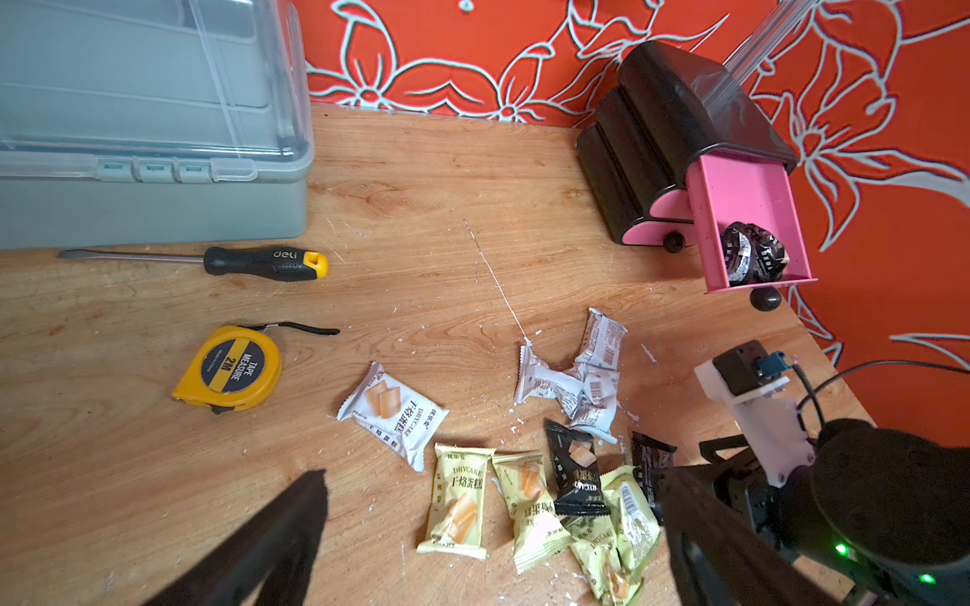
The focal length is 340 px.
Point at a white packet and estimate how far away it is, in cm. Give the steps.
Position in the image: (402, 417)
Edge pixels: (355, 389), (430, 438)
Span in the image = √((430 - 355)² + (438 - 389)²) = 90 px
True span ≈ 7.7 cm
Depth = focal length × true span / span in the image = 340 × 7.7 / 90 = 29.1 cm
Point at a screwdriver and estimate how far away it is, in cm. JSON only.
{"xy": [284, 263], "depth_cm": 31.3}
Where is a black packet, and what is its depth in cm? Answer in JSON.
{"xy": [581, 501], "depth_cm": 30.5}
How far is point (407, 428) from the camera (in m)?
0.288
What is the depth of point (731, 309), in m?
0.546
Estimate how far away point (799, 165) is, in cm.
63.1
